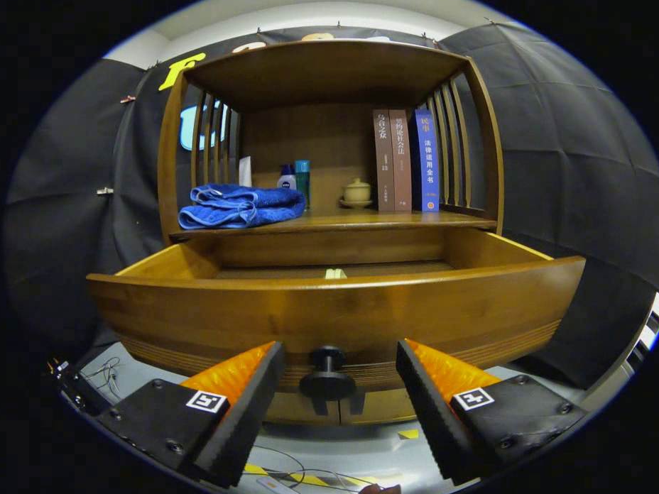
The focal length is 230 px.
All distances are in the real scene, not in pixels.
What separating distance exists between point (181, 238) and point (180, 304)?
0.237 meters

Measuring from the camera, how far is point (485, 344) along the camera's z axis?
150 mm

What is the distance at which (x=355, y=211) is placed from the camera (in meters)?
0.493

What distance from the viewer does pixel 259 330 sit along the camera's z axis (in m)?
0.149

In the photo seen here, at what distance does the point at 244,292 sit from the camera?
5.62 inches

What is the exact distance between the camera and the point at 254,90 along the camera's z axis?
1.407 feet

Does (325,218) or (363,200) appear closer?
(325,218)

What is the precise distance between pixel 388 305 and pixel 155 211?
49.21 inches

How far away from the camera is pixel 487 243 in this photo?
300mm

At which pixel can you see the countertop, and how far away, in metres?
(371, 221), 0.339 metres

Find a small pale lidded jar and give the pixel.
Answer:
(356, 193)

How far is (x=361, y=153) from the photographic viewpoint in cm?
60.8

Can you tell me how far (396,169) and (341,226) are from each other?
249 millimetres

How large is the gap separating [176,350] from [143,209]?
1183mm

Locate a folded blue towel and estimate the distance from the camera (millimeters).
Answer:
(240, 204), 330 millimeters

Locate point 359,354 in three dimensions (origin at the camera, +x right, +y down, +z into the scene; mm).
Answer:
(21, 90, 152)

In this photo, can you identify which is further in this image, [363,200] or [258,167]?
[258,167]

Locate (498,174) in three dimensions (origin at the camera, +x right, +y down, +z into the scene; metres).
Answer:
(0.262, -0.134, 0.279)

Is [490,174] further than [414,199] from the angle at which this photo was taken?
No

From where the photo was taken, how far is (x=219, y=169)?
512 mm
